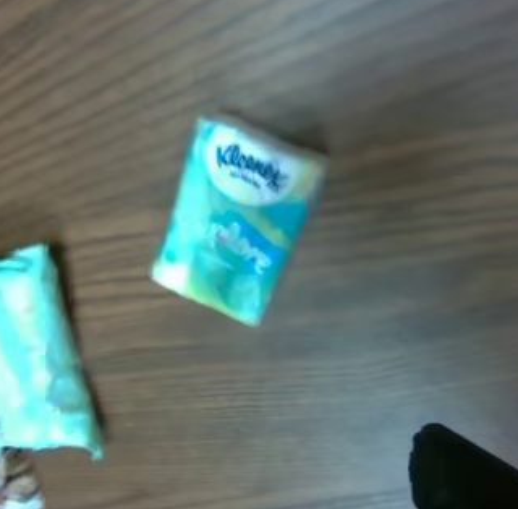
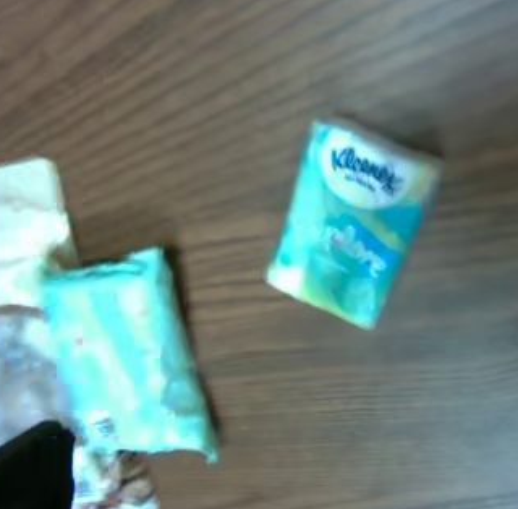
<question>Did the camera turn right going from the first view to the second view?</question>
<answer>no</answer>
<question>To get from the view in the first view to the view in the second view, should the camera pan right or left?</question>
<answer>left</answer>
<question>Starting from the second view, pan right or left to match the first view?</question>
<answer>right</answer>
